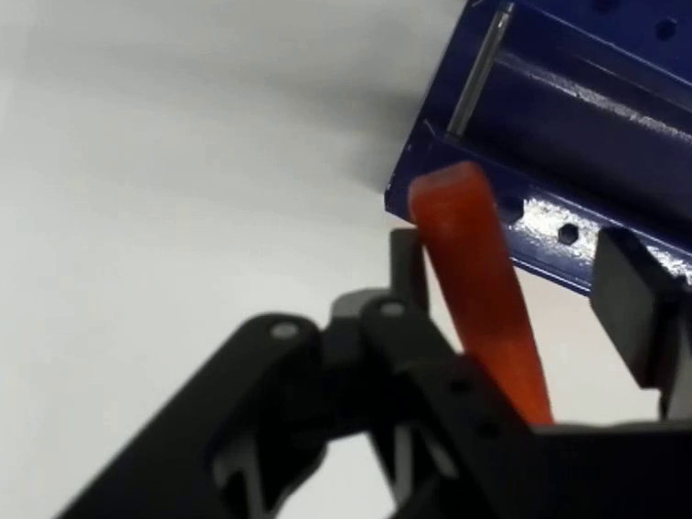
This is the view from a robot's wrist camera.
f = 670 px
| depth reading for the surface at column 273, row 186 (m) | 0.309 |
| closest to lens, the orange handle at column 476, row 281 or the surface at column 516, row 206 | orange handle at column 476, row 281 |
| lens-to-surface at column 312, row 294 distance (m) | 0.315 |
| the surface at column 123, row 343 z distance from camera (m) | 0.337 |
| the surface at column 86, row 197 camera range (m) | 0.322 |
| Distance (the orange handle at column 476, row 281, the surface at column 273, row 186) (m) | 0.166 |
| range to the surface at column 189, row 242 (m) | 0.320 |
